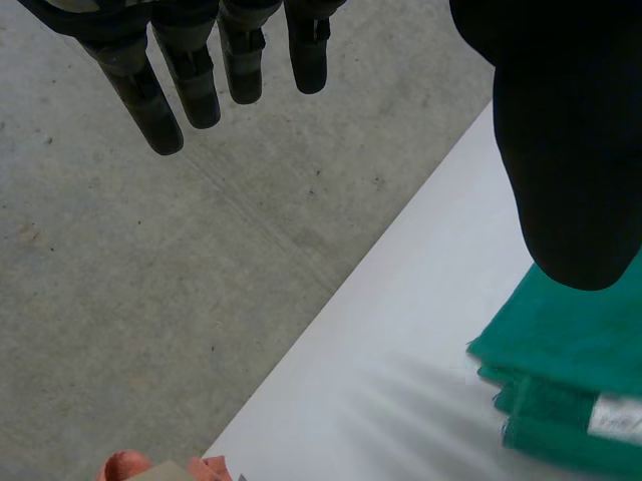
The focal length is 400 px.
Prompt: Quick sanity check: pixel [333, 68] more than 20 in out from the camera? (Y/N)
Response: Y.

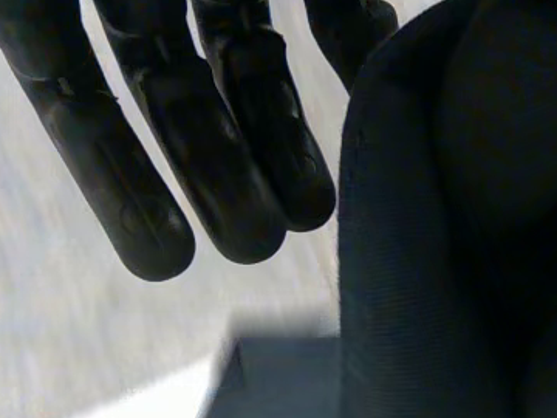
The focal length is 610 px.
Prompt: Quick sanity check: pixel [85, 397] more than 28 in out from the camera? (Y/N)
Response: N.

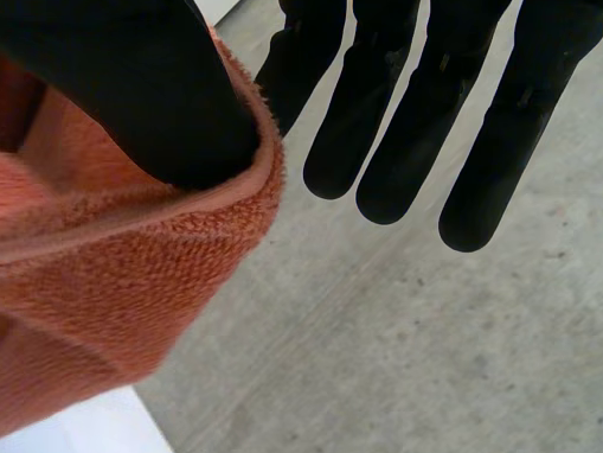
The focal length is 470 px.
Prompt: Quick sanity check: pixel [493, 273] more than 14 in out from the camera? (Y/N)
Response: Y.

